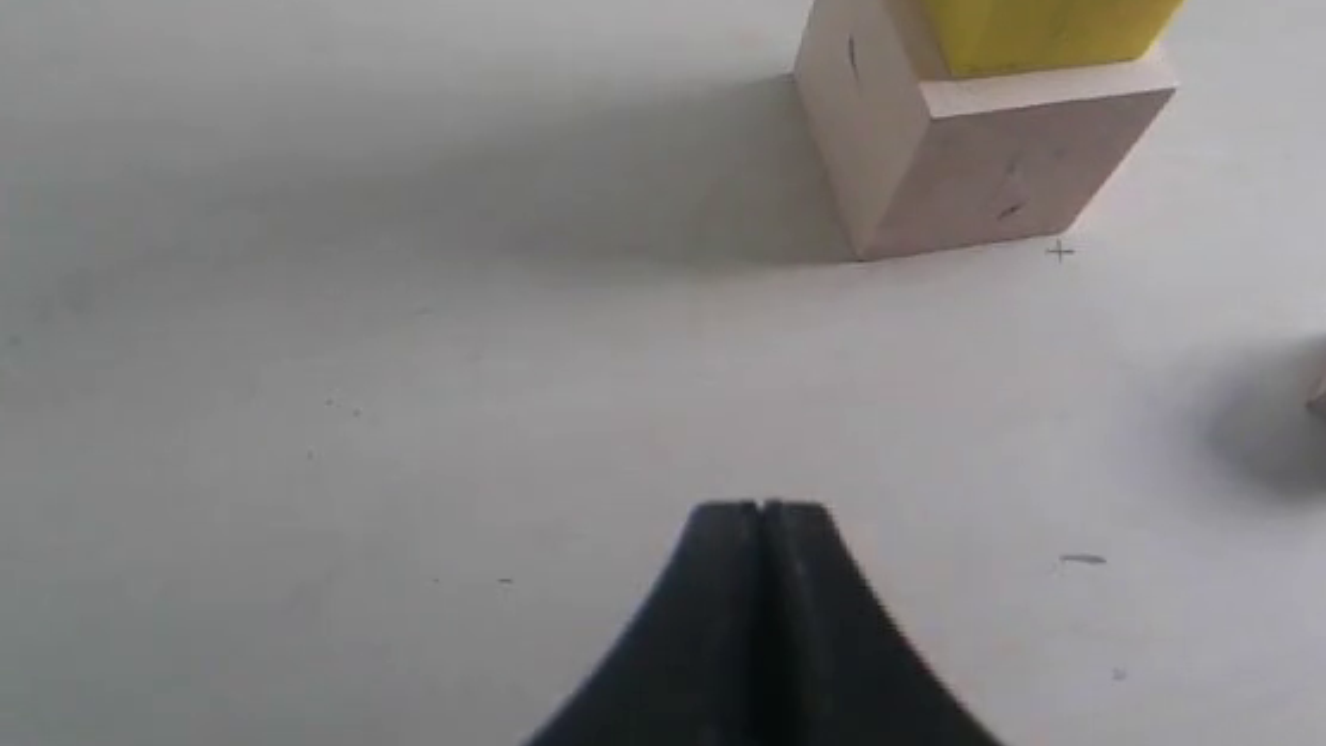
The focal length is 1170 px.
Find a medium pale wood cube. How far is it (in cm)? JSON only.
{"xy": [940, 163], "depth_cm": 33.7}
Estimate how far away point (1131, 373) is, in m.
0.379
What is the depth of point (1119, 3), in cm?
31.1
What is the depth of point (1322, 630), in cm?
34.6
